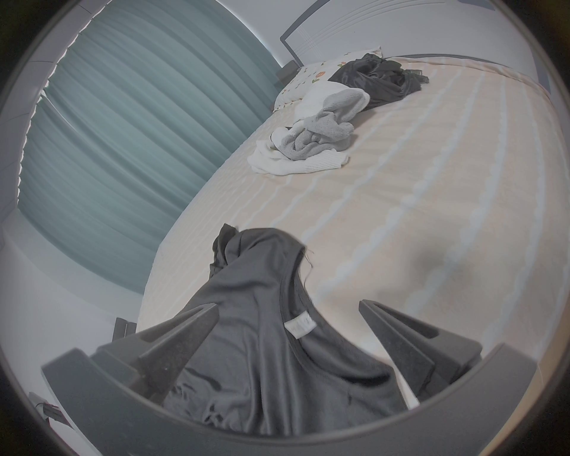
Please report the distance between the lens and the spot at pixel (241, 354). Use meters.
0.177 m
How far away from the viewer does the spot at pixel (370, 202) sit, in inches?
7.2 in
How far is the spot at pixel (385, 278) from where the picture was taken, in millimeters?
132 mm
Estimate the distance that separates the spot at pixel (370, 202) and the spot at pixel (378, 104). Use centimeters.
31.0 cm
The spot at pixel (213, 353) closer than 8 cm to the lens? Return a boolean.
false
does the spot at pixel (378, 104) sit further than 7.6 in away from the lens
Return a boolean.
true
